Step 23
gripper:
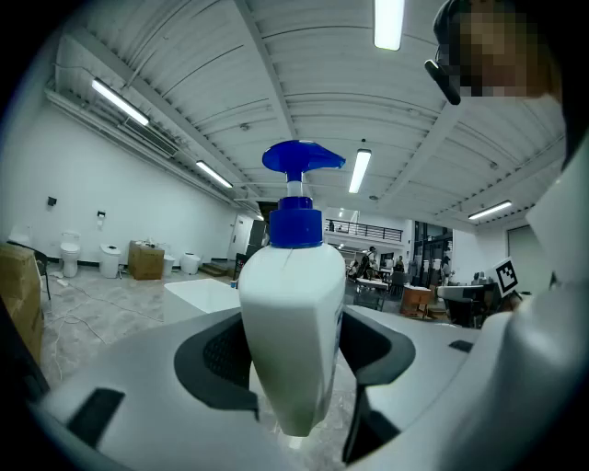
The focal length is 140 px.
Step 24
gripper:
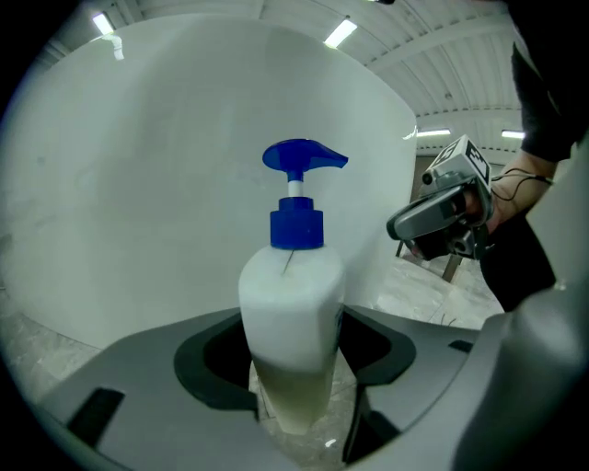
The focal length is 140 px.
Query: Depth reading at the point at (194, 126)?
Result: About 14 cm from the camera.
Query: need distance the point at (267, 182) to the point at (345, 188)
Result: The distance is about 14 cm.
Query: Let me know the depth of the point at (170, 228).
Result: About 15 cm from the camera.
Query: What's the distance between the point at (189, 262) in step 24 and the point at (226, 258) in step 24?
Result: Straight line: 6 cm.
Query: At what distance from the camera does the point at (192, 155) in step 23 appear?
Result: I'd say 256 cm.
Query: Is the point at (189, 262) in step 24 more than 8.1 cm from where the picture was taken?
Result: Yes
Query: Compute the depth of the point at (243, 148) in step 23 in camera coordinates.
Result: That's 237 cm.
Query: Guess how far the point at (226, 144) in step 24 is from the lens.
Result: Roughly 16 cm.
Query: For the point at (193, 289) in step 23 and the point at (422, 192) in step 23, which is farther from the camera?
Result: The point at (422, 192) in step 23 is the more distant one.
